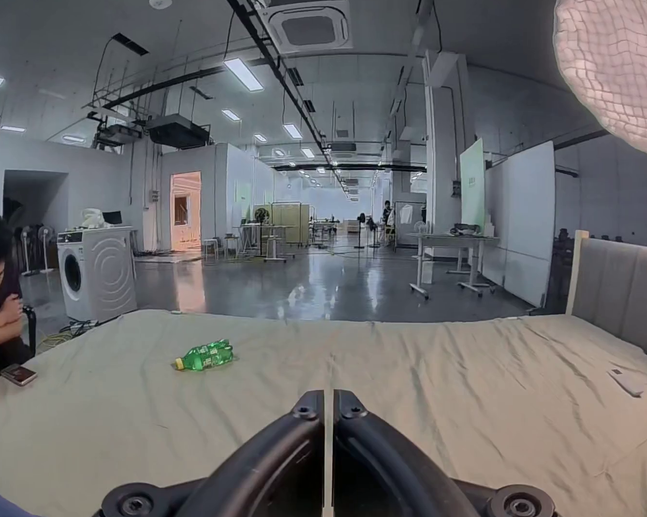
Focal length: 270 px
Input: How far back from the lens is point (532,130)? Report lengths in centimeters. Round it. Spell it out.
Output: Five hundred eighty-nine centimetres
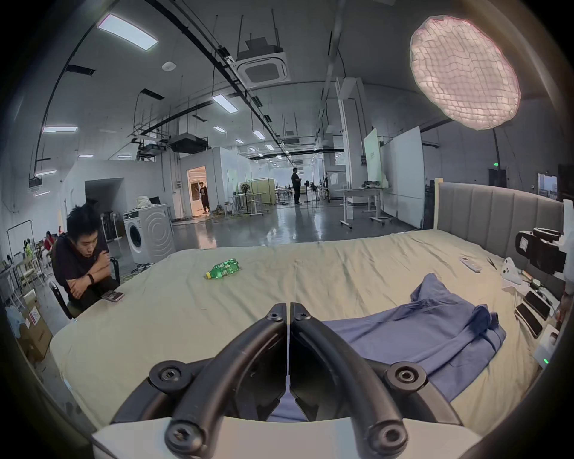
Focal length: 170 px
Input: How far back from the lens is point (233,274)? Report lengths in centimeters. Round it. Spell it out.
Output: Seventy-three centimetres
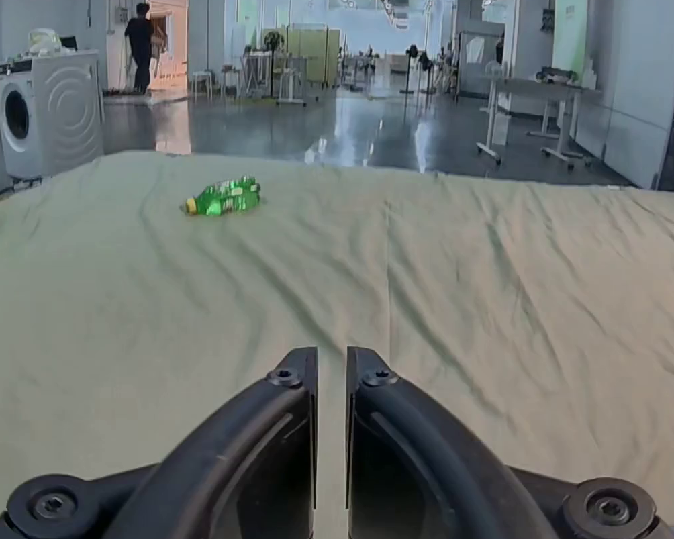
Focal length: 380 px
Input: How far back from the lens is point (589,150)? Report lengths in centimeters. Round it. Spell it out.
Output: Three hundred thirty centimetres
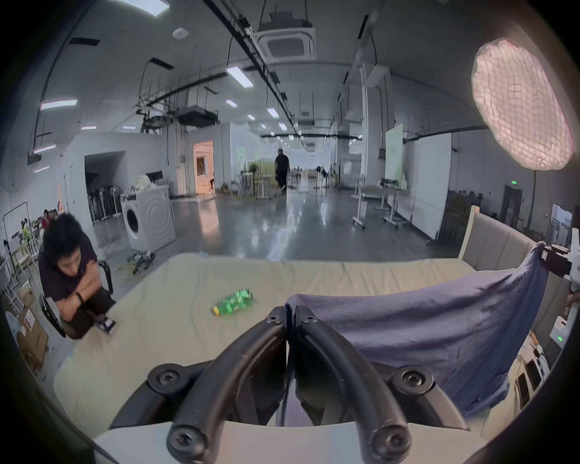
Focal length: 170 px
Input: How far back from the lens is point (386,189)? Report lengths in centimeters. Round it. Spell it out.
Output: Two hundred eighty centimetres
